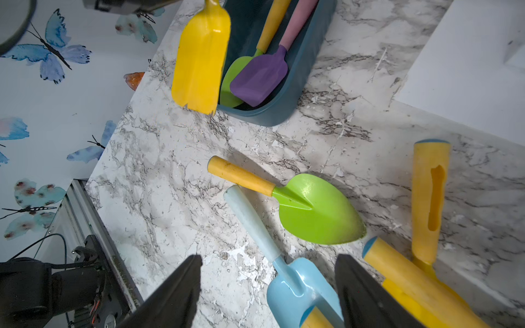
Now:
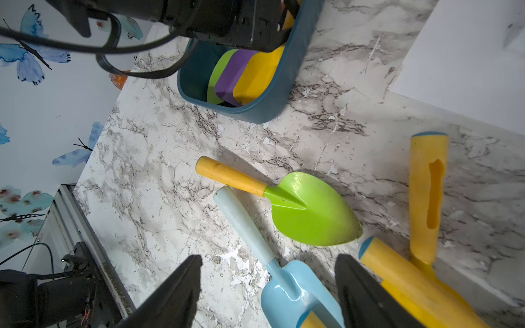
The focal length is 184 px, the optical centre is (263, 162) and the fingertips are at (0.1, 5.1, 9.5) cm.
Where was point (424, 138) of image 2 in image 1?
[426, 145]
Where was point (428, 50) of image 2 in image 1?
[432, 62]
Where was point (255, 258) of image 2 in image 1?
[262, 255]
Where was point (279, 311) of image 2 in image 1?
[283, 307]
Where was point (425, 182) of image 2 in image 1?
[427, 187]
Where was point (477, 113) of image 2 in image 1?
[478, 123]
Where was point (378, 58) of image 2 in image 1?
[385, 68]
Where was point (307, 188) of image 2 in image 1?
[314, 189]
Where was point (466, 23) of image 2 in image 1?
[469, 39]
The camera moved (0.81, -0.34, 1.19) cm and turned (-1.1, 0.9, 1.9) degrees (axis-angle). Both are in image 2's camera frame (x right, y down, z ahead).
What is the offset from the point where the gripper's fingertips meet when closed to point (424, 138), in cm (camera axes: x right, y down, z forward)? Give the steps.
Match in image 1: (426, 145)
Lens distortion: small
With the camera's turn undone = (426, 145) rotated by (1.1, -0.9, -1.9) degrees = (421, 136)
Disparity in x = 421 - 424 = -3 px, too small to triangulate
Depth: about 15.5 cm
Right of the camera = (x - centre x) * depth / focal length = (424 - 263) * 15.5 / 184 = 13.6 cm
Down from the camera = (y - centre y) * depth / focal length = (138 - 162) * 15.5 / 184 = -2.0 cm
Offset = (right, down, depth) - fingertips = (13.6, -2.0, 15.5) - (0.1, 5.1, 9.5) = (13.5, -7.1, 6.0) cm
Between the fingers? no
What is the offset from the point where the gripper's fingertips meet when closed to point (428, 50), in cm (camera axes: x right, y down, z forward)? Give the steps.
Match in image 1: (432, 62)
Lens distortion: small
With the camera's turn undone = (432, 62) rotated by (1.1, -0.9, -1.9) degrees = (425, 53)
Disparity in x = 425 - 428 = -3 px, too small to triangulate
Depth: about 18.2 cm
Right of the camera: about 16.3 cm
Down from the camera: about -10.4 cm
Offset = (right, down, depth) - fingertips = (16.3, -10.4, 18.2) - (0.1, 5.1, 9.5) = (16.2, -15.5, 8.7) cm
Between the fingers? no
